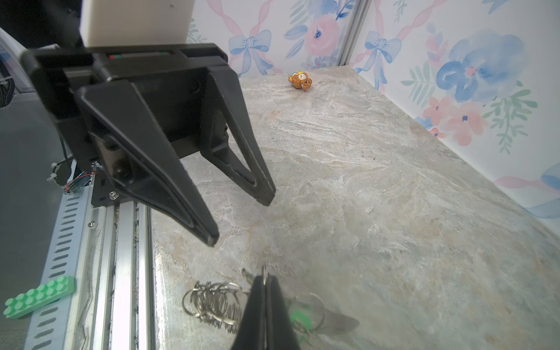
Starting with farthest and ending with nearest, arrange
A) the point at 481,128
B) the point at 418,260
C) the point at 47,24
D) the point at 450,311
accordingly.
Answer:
1. the point at 481,128
2. the point at 418,260
3. the point at 450,311
4. the point at 47,24

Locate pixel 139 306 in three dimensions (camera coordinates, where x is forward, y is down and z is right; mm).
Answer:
(262, 163, -171)

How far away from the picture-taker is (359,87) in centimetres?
67.4

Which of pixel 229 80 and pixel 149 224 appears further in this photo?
pixel 149 224

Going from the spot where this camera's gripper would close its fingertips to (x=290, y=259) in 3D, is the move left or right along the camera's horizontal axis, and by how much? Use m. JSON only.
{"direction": "right", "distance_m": 0.035}

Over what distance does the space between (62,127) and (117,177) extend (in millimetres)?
33

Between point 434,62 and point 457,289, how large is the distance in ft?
1.75

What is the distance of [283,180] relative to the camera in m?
0.41

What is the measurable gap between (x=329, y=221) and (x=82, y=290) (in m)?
0.38

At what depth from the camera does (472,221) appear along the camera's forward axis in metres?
0.39

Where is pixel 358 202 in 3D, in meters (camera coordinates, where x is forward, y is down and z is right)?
(0.391, 0.051, 0.181)

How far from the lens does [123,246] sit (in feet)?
1.00

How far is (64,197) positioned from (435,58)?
897 millimetres

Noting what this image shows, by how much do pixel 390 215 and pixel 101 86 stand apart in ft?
1.45

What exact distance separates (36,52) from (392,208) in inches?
18.86

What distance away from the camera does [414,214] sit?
1.269 feet

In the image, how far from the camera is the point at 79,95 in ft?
0.27

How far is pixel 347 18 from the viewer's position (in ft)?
2.29

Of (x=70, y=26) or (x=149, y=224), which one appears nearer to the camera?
(x=70, y=26)

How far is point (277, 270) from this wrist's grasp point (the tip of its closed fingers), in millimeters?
224

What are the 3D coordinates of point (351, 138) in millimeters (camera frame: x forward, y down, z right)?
(507, -88, 216)

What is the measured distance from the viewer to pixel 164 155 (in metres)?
0.09

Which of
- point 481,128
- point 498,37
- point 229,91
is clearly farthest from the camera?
point 481,128

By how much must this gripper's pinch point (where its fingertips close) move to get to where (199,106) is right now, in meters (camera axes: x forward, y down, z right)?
(0.046, -0.097, -0.050)

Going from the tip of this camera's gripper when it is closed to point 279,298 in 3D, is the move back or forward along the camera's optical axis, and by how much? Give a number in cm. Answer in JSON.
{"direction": "back", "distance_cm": 1.7}

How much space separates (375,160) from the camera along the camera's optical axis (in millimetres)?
468
